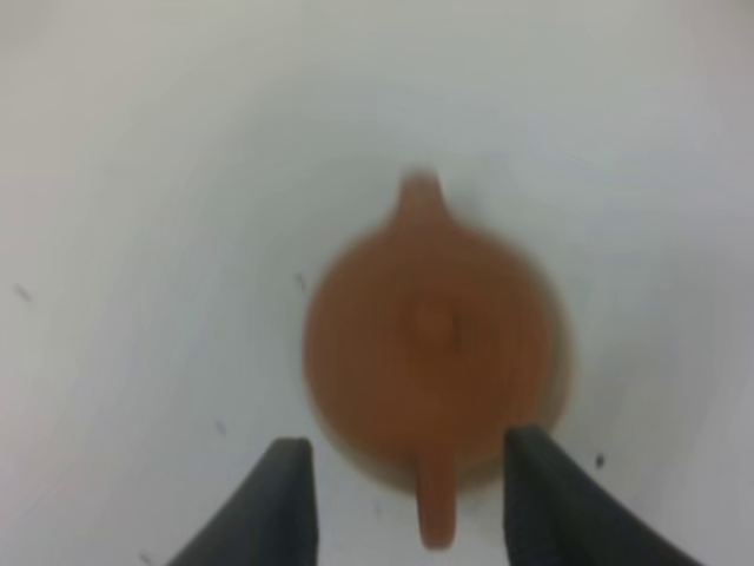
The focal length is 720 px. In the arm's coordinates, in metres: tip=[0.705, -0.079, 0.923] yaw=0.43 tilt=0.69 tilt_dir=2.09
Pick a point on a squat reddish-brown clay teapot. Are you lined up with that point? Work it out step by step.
Squat reddish-brown clay teapot: at (428, 356)
Going straight down, the gripper lands at: (401, 481)
Error right in the picture ≈ 0.011 m
Error up in the picture ≈ 0.046 m
Picture right, in the arm's axes = (cos(yaw), sin(yaw)) = (cos(0.43), sin(0.43)) = (0.909, 0.417)
Picture up, in the arm's axes = (-sin(yaw), cos(yaw)) = (-0.417, 0.909)
Move = error right * picture right + error up * picture up = 0.011 * (0.909, 0.417) + 0.046 * (-0.417, 0.909) = (-0.009, 0.046) m
New position = tip + move = (0.705, -0.079) + (-0.009, 0.046) = (0.696, -0.033) m
Distance to move = sqrt((-0.009)^2 + 0.046^2) = 0.047 m
Lined up (within 0.02 m)? 0.047 >= 0.02, so no
